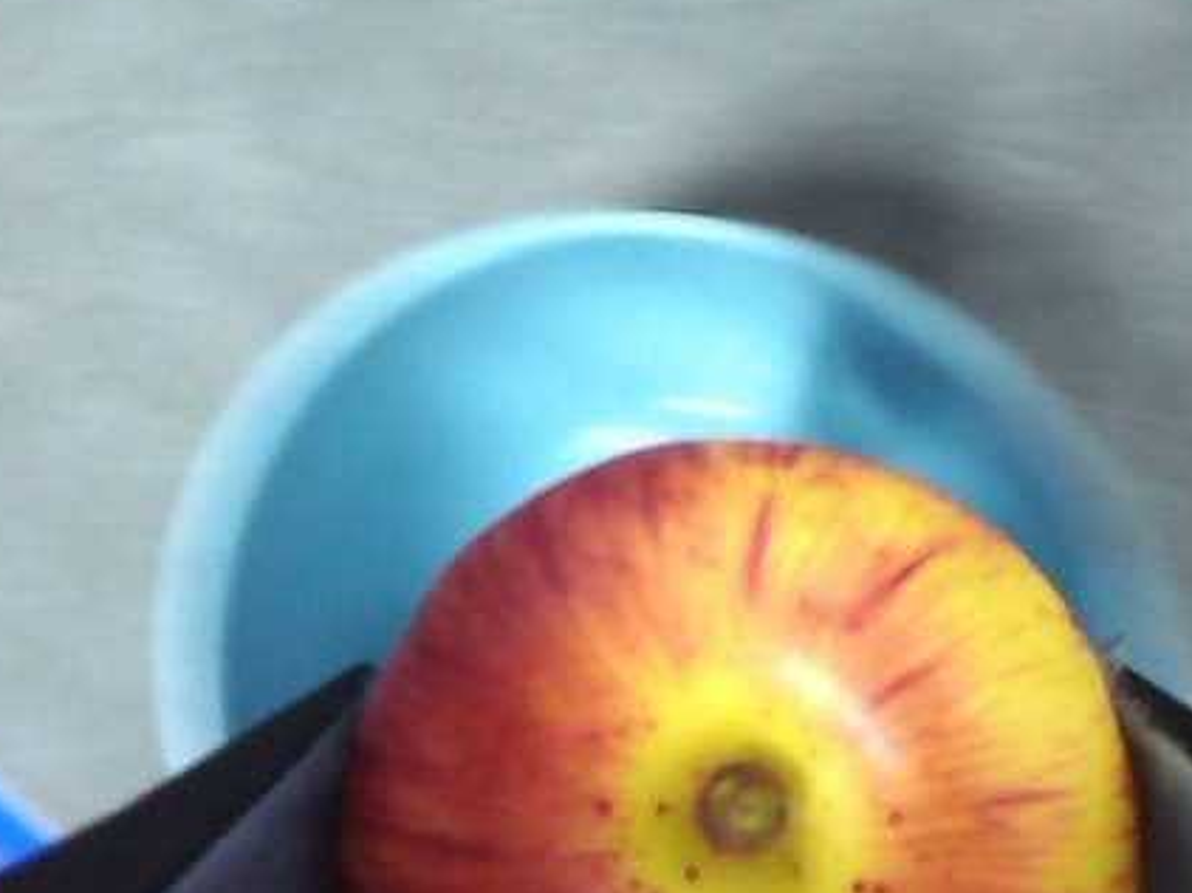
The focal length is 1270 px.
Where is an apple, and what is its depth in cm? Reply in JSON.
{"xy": [744, 795], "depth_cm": 9.8}
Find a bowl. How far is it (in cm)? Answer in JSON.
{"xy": [498, 414], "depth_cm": 20.1}
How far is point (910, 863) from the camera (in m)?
0.097
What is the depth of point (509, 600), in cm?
10.5
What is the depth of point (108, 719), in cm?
22.7
